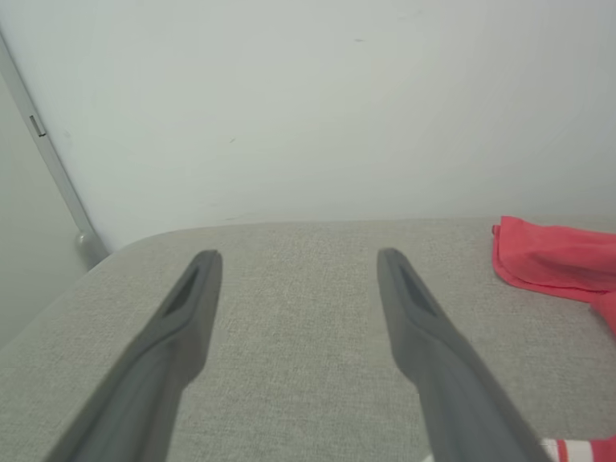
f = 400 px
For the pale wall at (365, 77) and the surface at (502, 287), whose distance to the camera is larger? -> The pale wall at (365, 77) is deeper.
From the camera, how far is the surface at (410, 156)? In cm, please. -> Depth: 56.2 centimetres.
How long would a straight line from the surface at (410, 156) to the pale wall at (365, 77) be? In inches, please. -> ~5.0 inches
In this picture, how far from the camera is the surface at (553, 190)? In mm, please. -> Looks like 539 millimetres.
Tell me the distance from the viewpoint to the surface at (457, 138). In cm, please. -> About 53.5 centimetres from the camera.
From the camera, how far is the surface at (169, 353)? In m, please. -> I'd estimate 0.075 metres.
